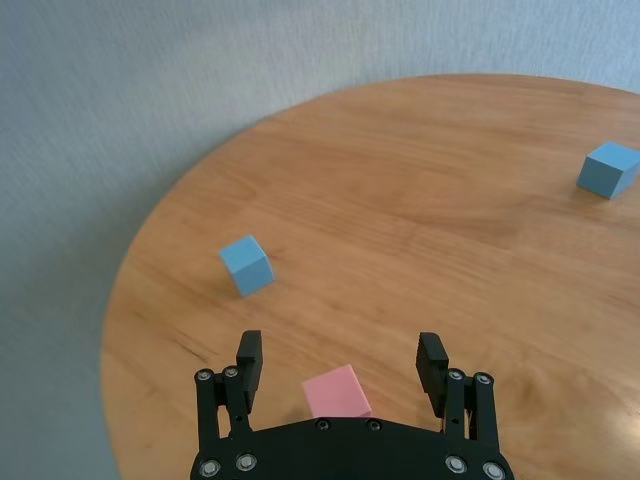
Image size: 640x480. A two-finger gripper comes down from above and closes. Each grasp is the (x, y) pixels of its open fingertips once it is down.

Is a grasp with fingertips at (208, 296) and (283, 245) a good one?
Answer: Yes

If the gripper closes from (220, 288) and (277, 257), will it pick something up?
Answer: Yes

